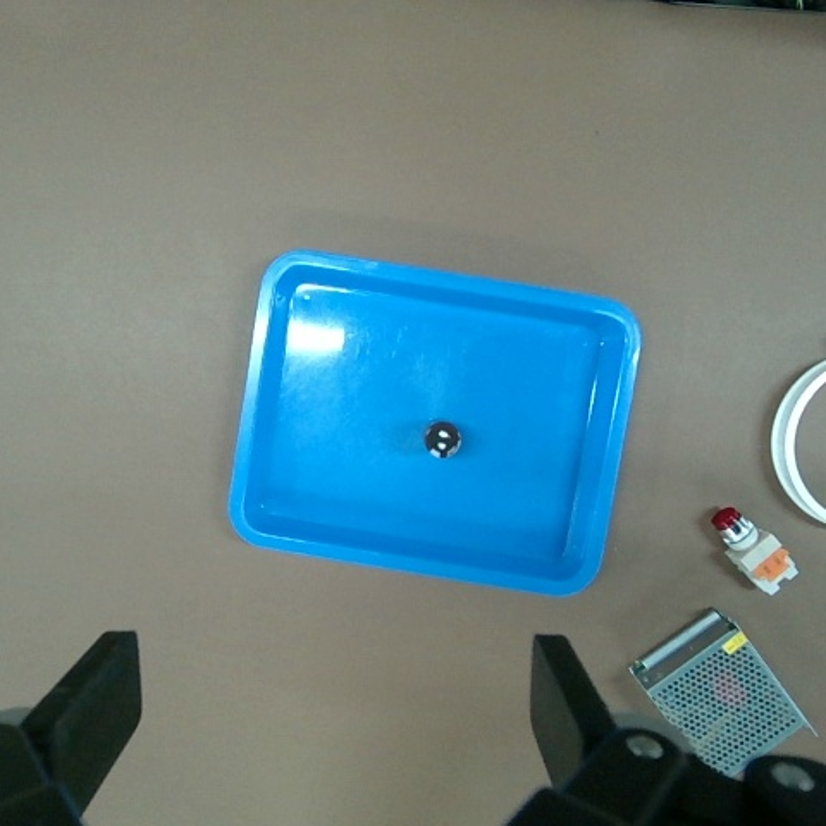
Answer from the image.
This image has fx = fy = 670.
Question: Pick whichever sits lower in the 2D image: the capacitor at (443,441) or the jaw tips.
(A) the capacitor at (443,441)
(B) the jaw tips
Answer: (B) the jaw tips

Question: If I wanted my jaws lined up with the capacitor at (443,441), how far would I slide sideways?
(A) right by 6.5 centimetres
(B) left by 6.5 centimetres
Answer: (A) right by 6.5 centimetres

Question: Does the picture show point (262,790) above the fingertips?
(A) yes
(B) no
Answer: (B) no

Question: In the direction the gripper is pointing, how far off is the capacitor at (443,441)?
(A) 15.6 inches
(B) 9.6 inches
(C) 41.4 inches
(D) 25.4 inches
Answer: (A) 15.6 inches

